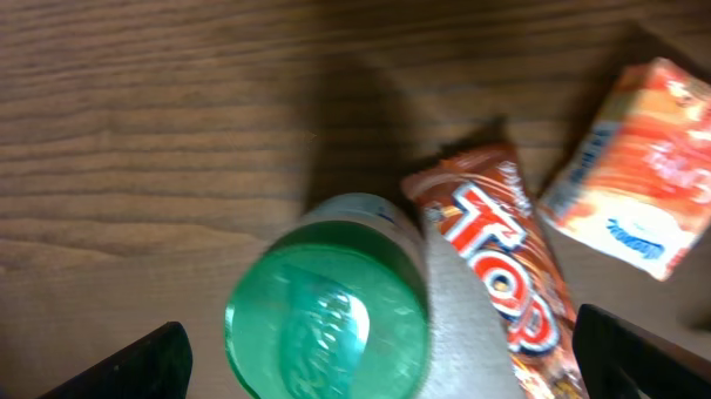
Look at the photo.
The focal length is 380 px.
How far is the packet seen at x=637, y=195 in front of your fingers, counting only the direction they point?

2.5 inches from the fingertips.

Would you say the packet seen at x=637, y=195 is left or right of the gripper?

Right, no doubt.

